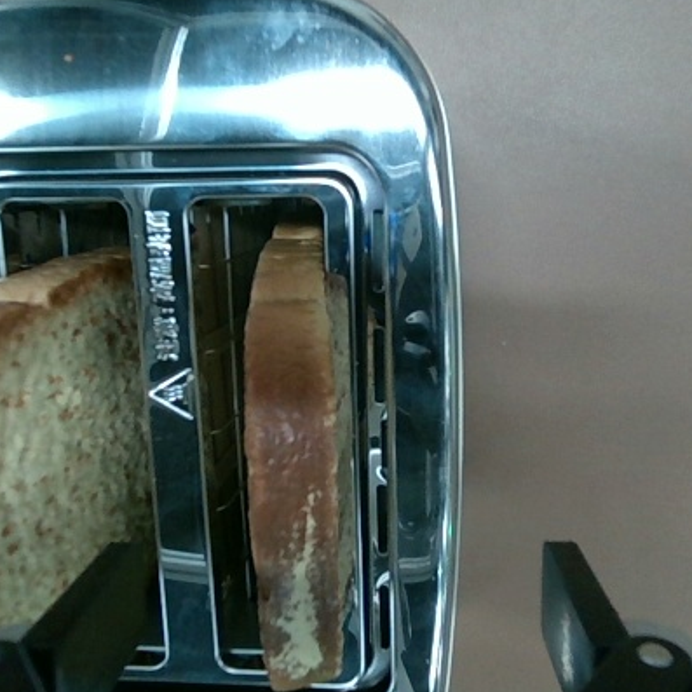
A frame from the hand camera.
Which object has less sideways clearance from the picture's left border, the bread slice at (11, 448) or the toaster at (147, 108)?
the bread slice
If a detector's box for the bread slice at (11, 448) landed squarely on the toaster at (147, 108), is the box displaced to the right or left of where it belongs?
right
